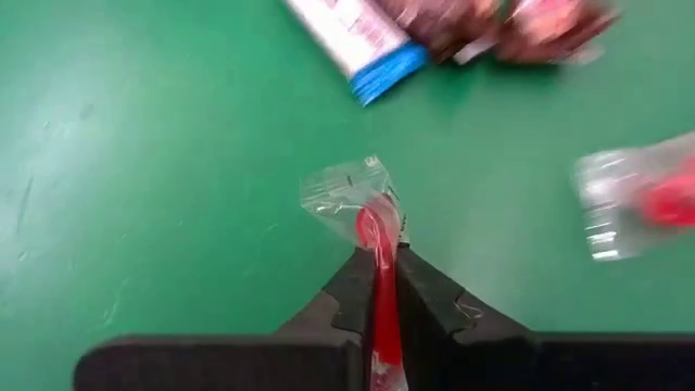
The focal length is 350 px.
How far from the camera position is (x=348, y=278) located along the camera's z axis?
0.08 metres

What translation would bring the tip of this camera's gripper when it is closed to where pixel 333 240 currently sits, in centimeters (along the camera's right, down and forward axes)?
(-1.6, -0.3, 2.5)

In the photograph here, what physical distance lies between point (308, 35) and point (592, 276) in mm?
157

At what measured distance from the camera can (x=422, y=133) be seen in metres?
0.15

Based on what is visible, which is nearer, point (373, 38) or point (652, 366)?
point (652, 366)

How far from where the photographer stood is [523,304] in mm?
124

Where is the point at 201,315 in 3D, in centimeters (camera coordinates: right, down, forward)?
(-5.4, 4.2, 12.7)

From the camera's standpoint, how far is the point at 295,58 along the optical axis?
0.16 meters

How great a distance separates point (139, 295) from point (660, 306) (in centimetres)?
18.8

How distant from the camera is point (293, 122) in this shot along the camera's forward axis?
15.2 centimetres

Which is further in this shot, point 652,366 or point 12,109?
point 12,109

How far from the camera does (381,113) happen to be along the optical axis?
152 mm

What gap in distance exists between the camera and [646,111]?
0.488 ft

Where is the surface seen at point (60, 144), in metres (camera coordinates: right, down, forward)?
(-0.127, -0.024, 0.152)

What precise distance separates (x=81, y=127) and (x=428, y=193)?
15.4 cm

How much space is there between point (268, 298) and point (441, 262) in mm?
65

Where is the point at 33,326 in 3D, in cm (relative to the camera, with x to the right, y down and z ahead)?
(-11.6, 4.7, 12.7)

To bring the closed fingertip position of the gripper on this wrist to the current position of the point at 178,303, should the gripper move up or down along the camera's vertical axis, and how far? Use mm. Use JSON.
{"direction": "down", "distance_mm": 19}

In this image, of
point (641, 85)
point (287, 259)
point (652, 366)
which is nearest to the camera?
point (652, 366)

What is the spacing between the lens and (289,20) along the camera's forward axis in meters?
0.17

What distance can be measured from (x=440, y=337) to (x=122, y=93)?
172 mm

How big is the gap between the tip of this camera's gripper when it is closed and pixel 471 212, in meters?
0.05

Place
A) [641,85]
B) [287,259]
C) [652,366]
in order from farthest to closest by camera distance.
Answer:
[641,85] > [287,259] > [652,366]

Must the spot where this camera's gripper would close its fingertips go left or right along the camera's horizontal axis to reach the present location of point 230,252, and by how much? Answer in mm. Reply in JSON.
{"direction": "left", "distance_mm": 56}

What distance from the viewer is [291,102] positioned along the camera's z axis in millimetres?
155

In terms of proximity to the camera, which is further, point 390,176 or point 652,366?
point 390,176

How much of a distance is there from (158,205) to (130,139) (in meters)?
0.04
